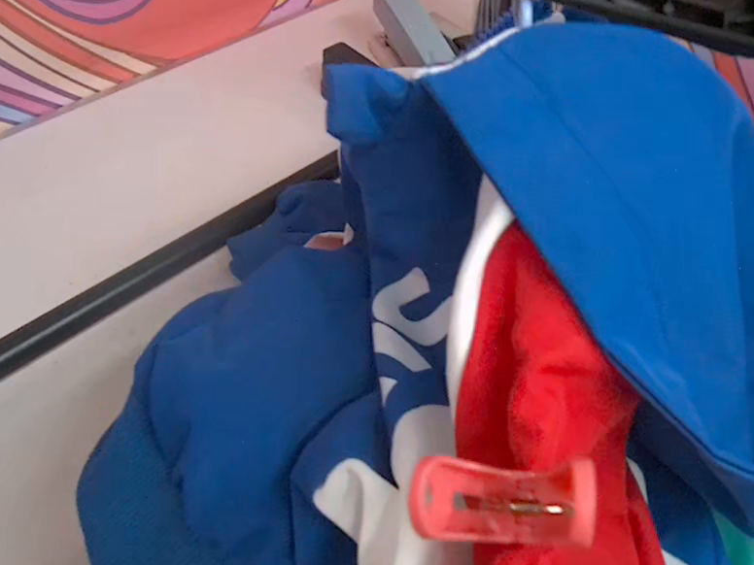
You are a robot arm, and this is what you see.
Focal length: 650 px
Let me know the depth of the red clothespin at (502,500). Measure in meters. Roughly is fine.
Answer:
The depth is 0.13 m.
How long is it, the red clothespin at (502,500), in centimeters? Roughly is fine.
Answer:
close to 4 cm
